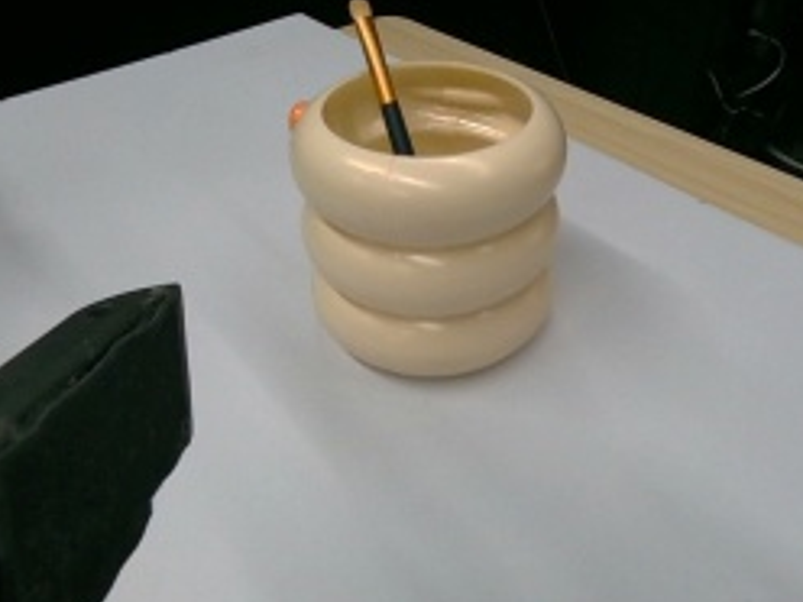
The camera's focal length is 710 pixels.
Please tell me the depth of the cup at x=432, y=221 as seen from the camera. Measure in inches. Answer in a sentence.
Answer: The depth of the cup at x=432, y=221 is 9.0 in.
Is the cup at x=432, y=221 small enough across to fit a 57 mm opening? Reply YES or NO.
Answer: NO
